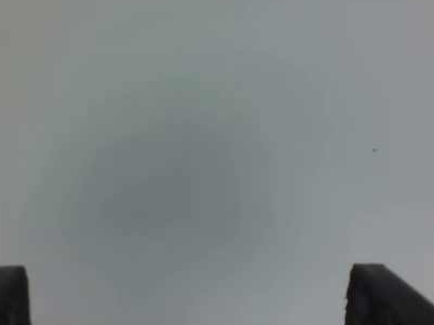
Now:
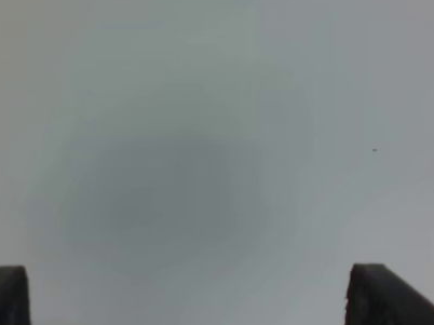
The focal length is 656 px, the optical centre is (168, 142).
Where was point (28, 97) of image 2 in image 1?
[31, 93]
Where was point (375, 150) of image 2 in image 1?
[372, 146]
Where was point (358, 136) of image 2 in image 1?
[356, 132]
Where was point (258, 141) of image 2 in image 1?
[257, 137]
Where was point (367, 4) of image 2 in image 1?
[367, 3]
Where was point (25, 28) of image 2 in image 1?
[28, 26]
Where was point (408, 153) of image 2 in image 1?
[405, 150]
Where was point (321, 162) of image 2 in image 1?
[319, 158]
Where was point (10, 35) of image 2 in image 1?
[13, 32]
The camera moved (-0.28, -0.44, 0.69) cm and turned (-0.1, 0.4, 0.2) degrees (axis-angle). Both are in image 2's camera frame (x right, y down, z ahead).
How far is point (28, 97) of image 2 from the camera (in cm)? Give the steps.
In image 1: (31, 93)
Lens distortion: small
With the camera's turn undone = (31, 93) rotated by (0.1, -0.4, -0.2) degrees = (26, 92)
Parallax in y = 92 - 97 = -5 px, too small to triangulate
Estimated depth ≈ 50.0 cm
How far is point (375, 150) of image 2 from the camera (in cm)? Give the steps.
In image 1: (372, 146)
Lens distortion: small
With the camera's turn undone = (372, 146) rotated by (0.1, -0.4, -0.2) degrees = (367, 144)
Parallax in x = 367 - 375 = -8 px, too small to triangulate
Estimated depth ≈ 46.2 cm
